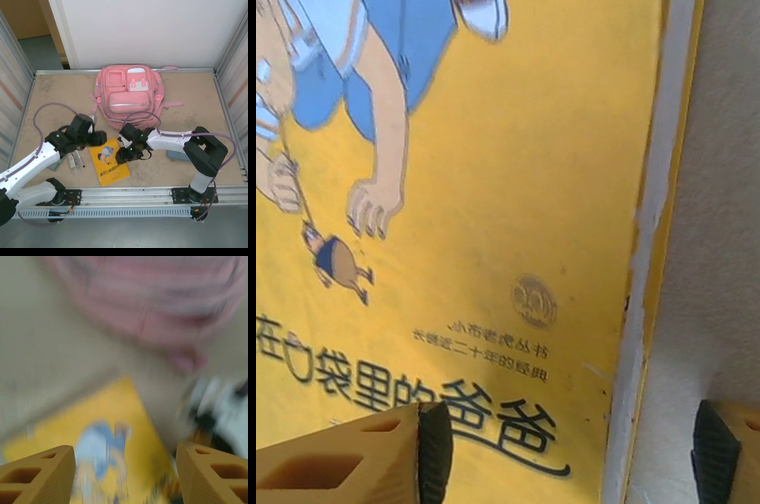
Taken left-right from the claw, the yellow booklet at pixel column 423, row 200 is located 2.8 centimeters left.
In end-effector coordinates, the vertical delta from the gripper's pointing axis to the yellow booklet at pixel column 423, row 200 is 4.3 centimeters up.
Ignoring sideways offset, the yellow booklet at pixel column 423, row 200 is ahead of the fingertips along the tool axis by 1.4 centimeters.
